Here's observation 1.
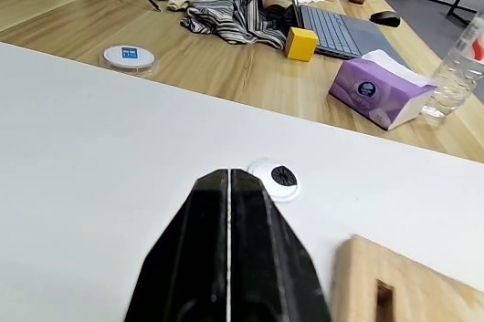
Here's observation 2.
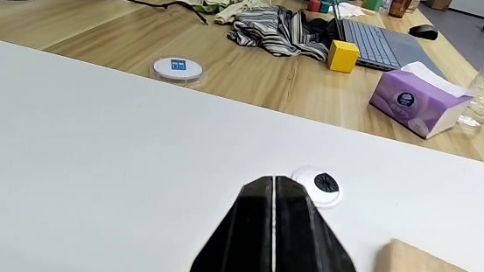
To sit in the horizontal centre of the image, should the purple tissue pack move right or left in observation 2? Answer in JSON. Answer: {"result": "left"}
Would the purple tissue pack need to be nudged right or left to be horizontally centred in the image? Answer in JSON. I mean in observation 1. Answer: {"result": "left"}
